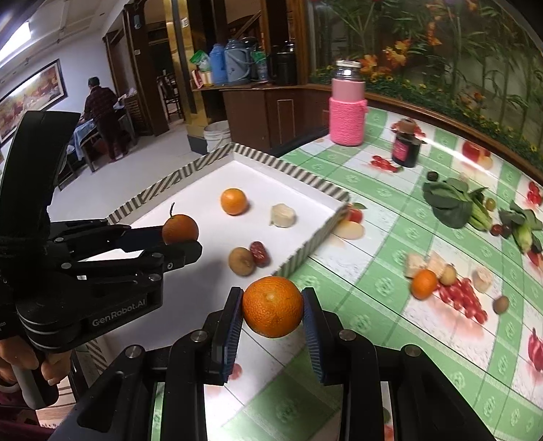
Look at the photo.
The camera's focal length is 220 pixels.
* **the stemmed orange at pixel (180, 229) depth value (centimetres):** 16.8
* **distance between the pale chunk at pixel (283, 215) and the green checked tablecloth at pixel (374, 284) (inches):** 5.1
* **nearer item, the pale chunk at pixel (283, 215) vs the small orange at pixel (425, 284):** small orange
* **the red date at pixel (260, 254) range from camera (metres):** 0.223
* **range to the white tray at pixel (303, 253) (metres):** 0.219
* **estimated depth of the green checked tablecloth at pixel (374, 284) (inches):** 8.2
